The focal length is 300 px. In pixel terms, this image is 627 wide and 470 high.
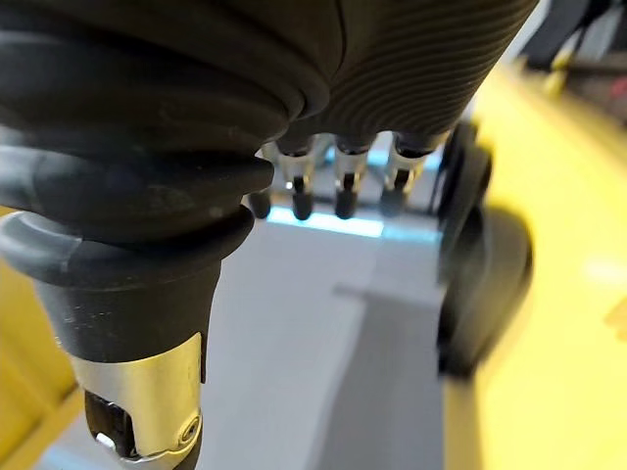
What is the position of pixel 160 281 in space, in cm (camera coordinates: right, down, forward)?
(-2.8, 0.6, 5.7)

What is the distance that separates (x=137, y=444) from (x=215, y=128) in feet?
0.280

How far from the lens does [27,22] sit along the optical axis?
3.5cm

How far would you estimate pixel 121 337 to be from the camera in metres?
0.064

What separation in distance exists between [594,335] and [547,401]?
5.7 cm

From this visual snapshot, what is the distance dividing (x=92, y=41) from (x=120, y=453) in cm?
9.6

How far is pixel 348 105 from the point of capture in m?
0.073

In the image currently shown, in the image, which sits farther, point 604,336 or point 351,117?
point 604,336

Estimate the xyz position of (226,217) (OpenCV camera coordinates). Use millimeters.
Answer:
(-17, -7, 64)

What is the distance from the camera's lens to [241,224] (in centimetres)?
6.7

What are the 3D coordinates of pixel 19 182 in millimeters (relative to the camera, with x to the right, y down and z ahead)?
(-44, -10, 45)

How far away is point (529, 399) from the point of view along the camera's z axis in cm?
21.6

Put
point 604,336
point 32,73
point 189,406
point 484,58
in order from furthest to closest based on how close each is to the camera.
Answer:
point 604,336, point 189,406, point 484,58, point 32,73

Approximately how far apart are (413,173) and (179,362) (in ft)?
0.372

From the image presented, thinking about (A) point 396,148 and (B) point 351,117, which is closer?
(B) point 351,117

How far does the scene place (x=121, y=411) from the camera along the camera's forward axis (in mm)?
74

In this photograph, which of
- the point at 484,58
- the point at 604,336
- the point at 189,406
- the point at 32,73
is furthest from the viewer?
the point at 604,336

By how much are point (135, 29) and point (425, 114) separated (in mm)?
66

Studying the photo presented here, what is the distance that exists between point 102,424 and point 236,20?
0.094m

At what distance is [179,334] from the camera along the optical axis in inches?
2.75

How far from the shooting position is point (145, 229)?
0.171ft

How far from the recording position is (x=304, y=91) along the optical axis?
0.057m

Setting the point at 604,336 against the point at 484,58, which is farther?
the point at 604,336
